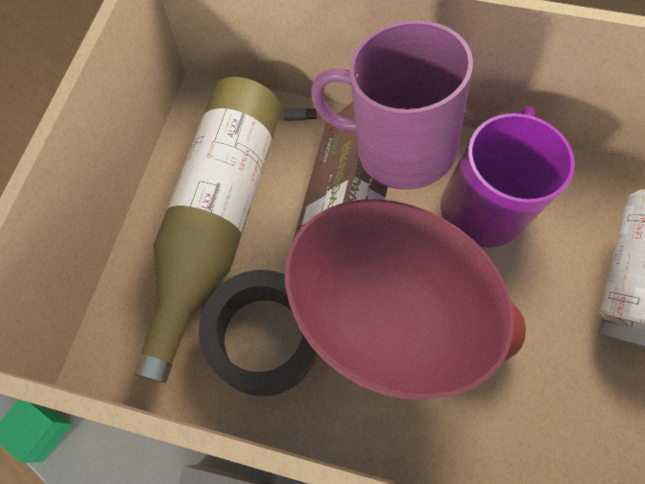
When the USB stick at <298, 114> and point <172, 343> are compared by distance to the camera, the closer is point <172, 343>.
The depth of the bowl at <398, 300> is 41.9 cm.
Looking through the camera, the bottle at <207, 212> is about 45.6 cm away.
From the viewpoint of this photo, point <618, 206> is 55.2 cm away.
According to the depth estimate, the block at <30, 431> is 41.7 cm from the camera.
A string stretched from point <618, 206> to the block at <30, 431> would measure 60.4 cm.
